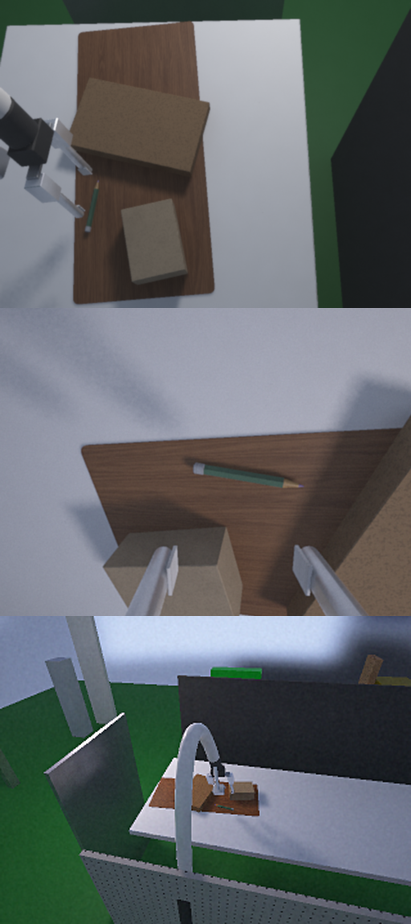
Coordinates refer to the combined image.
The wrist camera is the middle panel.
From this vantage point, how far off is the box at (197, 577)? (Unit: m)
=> Approx. 0.185 m.
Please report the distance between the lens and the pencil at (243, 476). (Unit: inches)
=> Approx. 7.2 in.
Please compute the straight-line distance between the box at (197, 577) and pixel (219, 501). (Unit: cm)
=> Approx. 6.9 cm.
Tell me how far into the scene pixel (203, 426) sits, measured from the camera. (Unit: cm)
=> Approx. 18.5 cm.
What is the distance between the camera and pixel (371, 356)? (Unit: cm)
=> Approx. 14.1 cm.
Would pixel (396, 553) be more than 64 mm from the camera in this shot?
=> Yes.
